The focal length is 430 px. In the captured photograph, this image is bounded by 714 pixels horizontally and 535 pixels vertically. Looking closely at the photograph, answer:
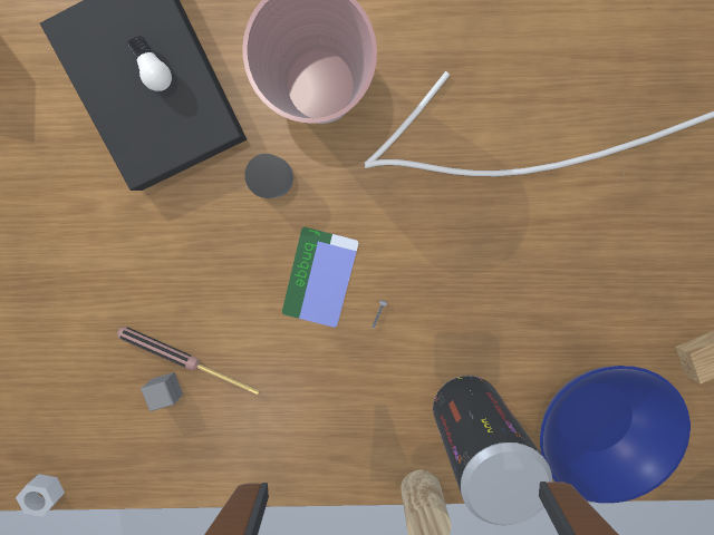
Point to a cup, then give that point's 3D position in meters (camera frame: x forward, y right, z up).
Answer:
[309,57], at (0.368, -0.040, 0.179)

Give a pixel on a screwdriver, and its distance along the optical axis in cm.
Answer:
(172,354), 40.5 cm

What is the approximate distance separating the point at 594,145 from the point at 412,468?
0.353 metres

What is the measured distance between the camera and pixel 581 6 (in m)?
0.365

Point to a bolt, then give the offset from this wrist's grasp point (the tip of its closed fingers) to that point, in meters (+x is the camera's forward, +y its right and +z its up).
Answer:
(383, 303), offset (0.267, 0.010, 0.035)

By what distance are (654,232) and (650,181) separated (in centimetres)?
4.7

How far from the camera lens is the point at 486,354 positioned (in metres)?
0.418

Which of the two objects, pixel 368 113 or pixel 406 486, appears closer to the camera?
pixel 368 113

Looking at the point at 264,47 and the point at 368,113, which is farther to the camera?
the point at 368,113

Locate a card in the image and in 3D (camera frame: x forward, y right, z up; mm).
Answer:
[319, 276], at (404, -35, -9)

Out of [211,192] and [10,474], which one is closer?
[211,192]

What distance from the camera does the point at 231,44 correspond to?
14.54 inches

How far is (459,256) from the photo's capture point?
0.402m

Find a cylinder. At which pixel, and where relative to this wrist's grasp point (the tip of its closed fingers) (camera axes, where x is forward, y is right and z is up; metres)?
(269, 176), offset (0.227, -0.087, 0.145)

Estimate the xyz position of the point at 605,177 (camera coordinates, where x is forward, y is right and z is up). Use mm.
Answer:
(389, 224, 81)

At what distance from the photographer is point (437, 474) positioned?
440mm

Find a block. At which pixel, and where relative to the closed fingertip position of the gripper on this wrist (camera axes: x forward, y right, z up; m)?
(162, 391), offset (0.264, -0.194, -0.046)

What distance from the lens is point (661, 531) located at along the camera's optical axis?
1.256 m

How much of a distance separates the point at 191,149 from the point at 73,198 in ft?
0.419

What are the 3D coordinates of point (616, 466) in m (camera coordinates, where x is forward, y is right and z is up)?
(0.423, 0.254, -0.195)

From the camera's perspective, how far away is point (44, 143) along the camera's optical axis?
0.383 meters

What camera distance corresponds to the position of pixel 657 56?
37.2 cm

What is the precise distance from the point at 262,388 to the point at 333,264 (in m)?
0.142
